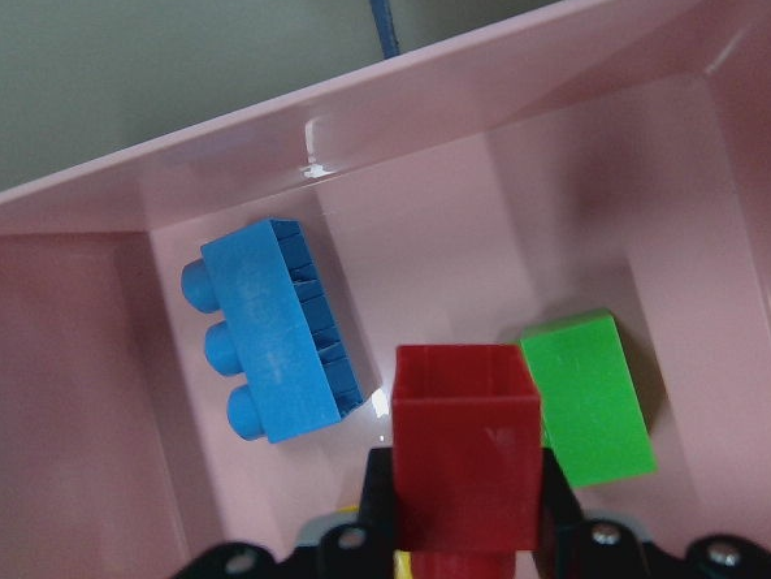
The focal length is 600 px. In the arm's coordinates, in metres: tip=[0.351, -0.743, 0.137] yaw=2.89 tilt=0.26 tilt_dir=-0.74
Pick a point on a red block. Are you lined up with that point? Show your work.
Red block: at (467, 402)
Spot straight below the gripper: (460, 484)
Gap right in the image: about 0.007 m
Gap up in the image: about 0.028 m
Image right, in the arm's axes = (cos(yaw), sin(yaw)) = (cos(2.89), sin(2.89)) = (-0.969, 0.249)
Image up, in the arm's axes = (-sin(yaw), cos(yaw)) = (-0.249, -0.969)
Move = gap right * image right + gap up * image up = 0.007 * (-0.969, 0.249) + 0.028 * (-0.249, -0.969) = (-0.014, -0.025) m
New position = tip + move = (0.351, -0.743) + (-0.014, -0.025) = (0.337, -0.768) m
Distance to move = sqrt((-0.014)^2 + (-0.025)^2) = 0.029 m
Lined up (within 0.02 m)? 0.029 >= 0.02, so no
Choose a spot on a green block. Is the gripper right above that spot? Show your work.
Green block: at (593, 423)
Spot straight below the gripper: (460, 484)
Gap right in the image: about 0.038 m
Gap up in the image: about -0.006 m (as if seen from straight overhead; perspective puts the point's pixel above the landing spot)
Image right, in the arm's axes = (cos(yaw), sin(yaw)) = (cos(2.89), sin(2.89)) = (-0.969, 0.249)
Image up, in the arm's axes = (-sin(yaw), cos(yaw)) = (-0.249, -0.969)
Move = gap right * image right + gap up * image up = 0.038 * (-0.969, 0.249) + (-0.006) * (-0.249, -0.969) = (-0.035, 0.015) m
New position = tip + move = (0.351, -0.743) + (-0.035, 0.015) = (0.316, -0.728) m
Distance to move = sqrt((-0.035)^2 + 0.015^2) = 0.038 m
Lined up (within 0.02 m)? 0.038 >= 0.02, so no
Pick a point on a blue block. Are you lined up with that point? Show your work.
Blue block: at (255, 273)
Spot straight below the gripper: (460, 484)
Gap right in the image: about -0.106 m
Gap up in the image: about 0.056 m
Image right, in the arm's axes = (cos(yaw), sin(yaw)) = (cos(2.89), sin(2.89)) = (-0.969, 0.249)
Image up, in the arm's axes = (-sin(yaw), cos(yaw)) = (-0.249, -0.969)
Move = gap right * image right + gap up * image up = -0.106 * (-0.969, 0.249) + 0.056 * (-0.249, -0.969) = (0.089, -0.081) m
New position = tip + move = (0.351, -0.743) + (0.089, -0.081) = (0.440, -0.824) m
Distance to move = sqrt(0.089^2 + (-0.081)^2) = 0.120 m
Lined up (within 0.02 m)? 0.120 >= 0.02, so no
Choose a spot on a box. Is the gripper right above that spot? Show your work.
Box: at (614, 148)
Spot straight below the gripper: (460, 484)
Gap right in the image: about 0.051 m
Gap up in the image: about 0.108 m
Image right, in the arm's axes = (cos(yaw), sin(yaw)) = (cos(2.89), sin(2.89)) = (-0.969, 0.249)
Image up, in the arm's axes = (-sin(yaw), cos(yaw)) = (-0.249, -0.969)
Move = gap right * image right + gap up * image up = 0.051 * (-0.969, 0.249) + 0.108 * (-0.249, -0.969) = (-0.076, -0.092) m
New position = tip + move = (0.351, -0.743) + (-0.076, -0.092) = (0.275, -0.835) m
Distance to move = sqrt((-0.076)^2 + (-0.092)^2) = 0.119 m
Lined up (within 0.02 m)? 0.119 >= 0.02, so no
